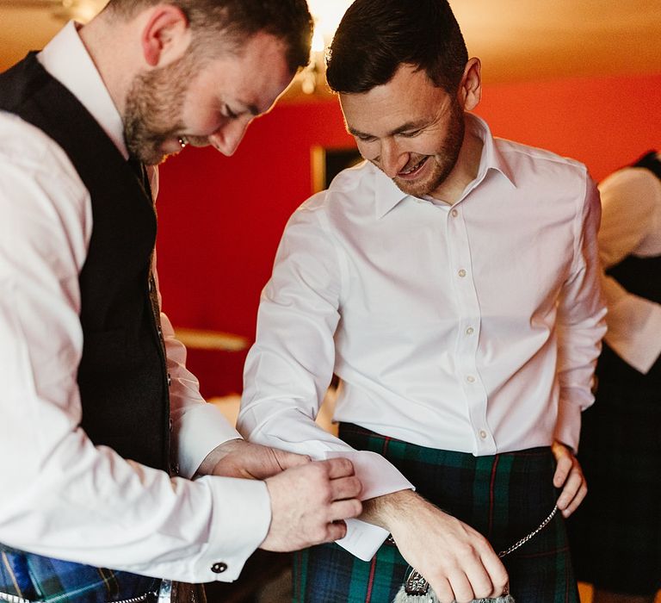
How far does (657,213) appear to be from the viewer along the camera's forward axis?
208cm

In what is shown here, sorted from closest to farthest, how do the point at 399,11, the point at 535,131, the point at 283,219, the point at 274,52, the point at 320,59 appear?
the point at 274,52
the point at 399,11
the point at 320,59
the point at 535,131
the point at 283,219

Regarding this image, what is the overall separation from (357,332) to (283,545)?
55 cm

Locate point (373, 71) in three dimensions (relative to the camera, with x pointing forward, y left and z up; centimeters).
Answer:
(127, -7, 40)

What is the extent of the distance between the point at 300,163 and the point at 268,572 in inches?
170

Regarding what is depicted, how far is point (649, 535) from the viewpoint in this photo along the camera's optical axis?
7.34ft

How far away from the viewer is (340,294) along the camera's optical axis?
4.58ft

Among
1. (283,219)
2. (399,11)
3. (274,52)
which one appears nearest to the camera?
(274,52)

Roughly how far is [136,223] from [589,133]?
16.4ft

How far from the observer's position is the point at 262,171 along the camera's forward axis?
661 cm

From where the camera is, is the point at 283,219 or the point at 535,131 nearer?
the point at 535,131

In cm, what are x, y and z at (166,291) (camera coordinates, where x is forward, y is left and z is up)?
(708, 158, 10)

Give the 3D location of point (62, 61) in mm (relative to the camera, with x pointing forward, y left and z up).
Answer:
(890, 324, 290)

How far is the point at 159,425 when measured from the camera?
3.37 feet

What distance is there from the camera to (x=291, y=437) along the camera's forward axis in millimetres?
1214

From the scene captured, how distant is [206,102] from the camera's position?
93 cm

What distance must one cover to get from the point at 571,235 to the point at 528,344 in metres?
0.26

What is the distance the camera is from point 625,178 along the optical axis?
6.91 ft

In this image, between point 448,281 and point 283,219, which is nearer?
point 448,281

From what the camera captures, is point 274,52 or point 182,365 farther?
point 182,365

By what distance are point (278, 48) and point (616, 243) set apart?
147 cm

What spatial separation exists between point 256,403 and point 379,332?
10.5 inches

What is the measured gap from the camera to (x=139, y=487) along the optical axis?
2.74 feet
